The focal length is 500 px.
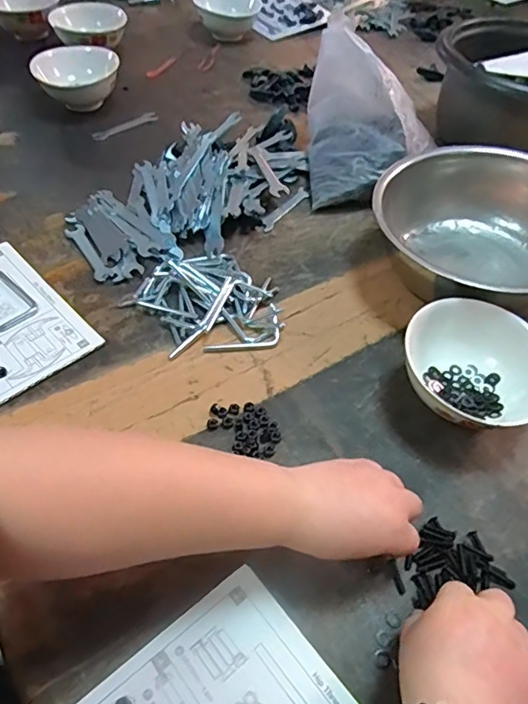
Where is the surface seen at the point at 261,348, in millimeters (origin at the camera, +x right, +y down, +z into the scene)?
(-3, -3, 523)

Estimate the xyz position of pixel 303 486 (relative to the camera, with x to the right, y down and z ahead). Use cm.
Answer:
(2.6, 8.6, 32.1)

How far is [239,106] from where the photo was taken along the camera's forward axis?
0.881m

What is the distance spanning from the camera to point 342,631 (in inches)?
14.06

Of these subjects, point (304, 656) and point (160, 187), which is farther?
point (160, 187)

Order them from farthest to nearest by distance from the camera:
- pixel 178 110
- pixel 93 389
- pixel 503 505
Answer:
pixel 178 110
pixel 93 389
pixel 503 505

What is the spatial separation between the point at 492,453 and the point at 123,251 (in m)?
0.446

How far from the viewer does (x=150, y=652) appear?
0.320 meters

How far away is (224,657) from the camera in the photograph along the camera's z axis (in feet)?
1.054

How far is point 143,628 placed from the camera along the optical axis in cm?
34.7

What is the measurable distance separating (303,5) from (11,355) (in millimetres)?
1050

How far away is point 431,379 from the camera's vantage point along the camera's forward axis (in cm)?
48.6

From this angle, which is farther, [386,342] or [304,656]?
[386,342]

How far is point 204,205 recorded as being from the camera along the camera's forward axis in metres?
0.631

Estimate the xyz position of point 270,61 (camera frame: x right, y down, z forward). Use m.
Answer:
(0.012, -0.577, 1.041)

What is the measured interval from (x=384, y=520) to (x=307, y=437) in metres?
0.138

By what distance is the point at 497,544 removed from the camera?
1.328 feet

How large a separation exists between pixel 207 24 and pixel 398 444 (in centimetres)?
97.0

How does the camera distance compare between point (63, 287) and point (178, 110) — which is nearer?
point (63, 287)

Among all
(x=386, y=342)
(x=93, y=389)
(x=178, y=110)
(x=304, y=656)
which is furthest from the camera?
(x=178, y=110)

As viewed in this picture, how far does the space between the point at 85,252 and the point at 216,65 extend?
1.874ft

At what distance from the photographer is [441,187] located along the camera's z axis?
59.5 cm

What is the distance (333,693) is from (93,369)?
345 mm
